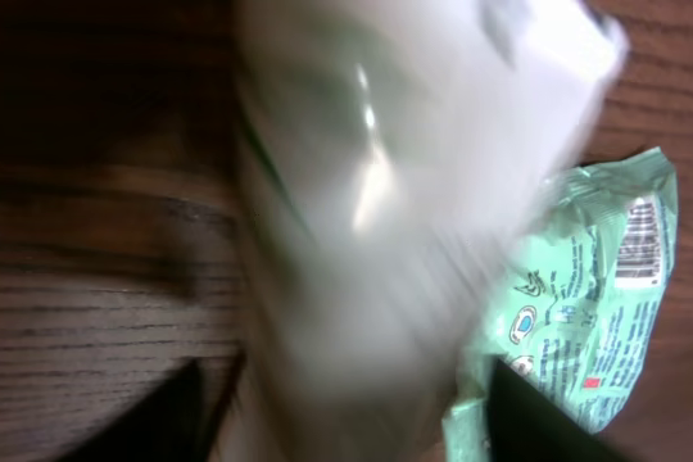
Operator: Could you estimate how far the black barcode is from the fingertips of the gripper?
Robot: approximately 107mm
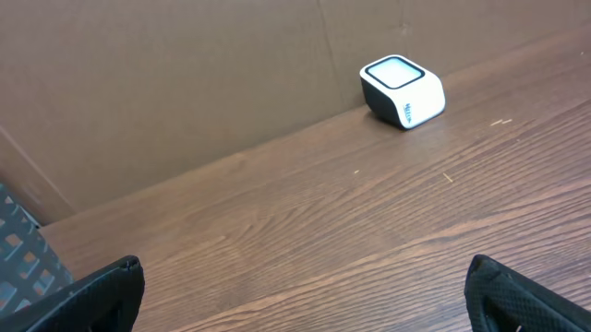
Operator: Could you estimate how far the grey basket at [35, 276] is from the fingertips of the gripper?
Robot: approximately 305mm
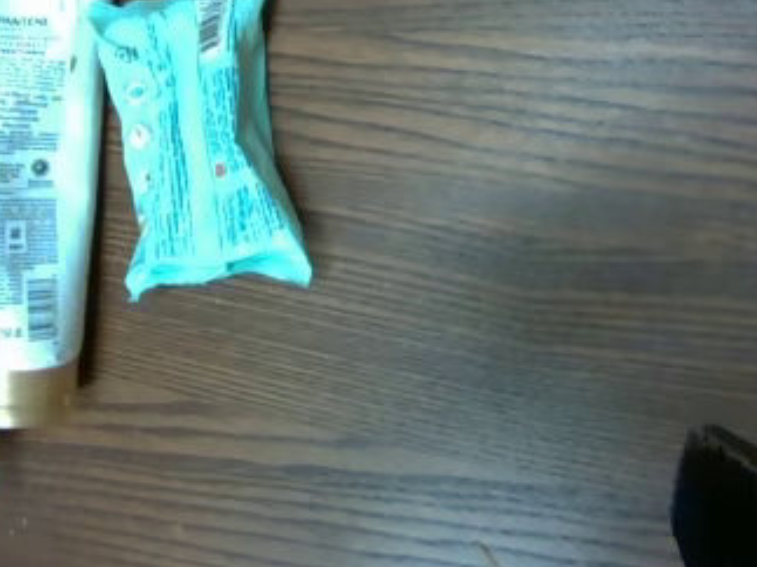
Operator: Could you estimate how far the black barcode at [41, 284] is from the fingertips of the gripper?
Robot: approximately 253mm
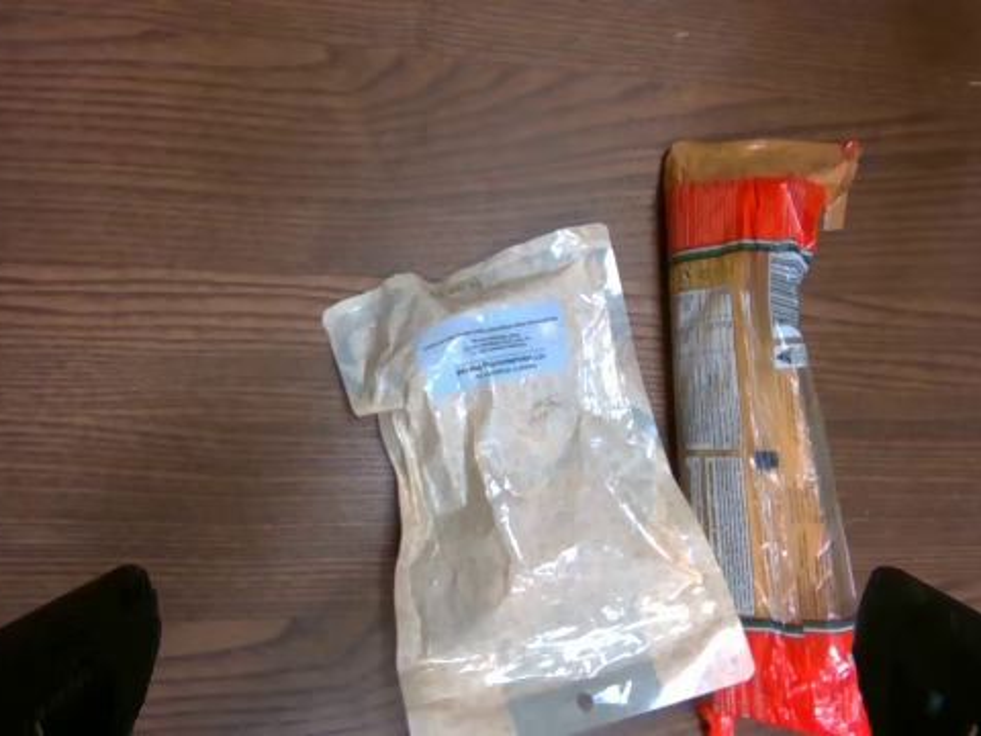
Operator: Could you estimate how far the bag at [567, 622] is from the fingertips of the gripper?
Robot: approximately 220mm
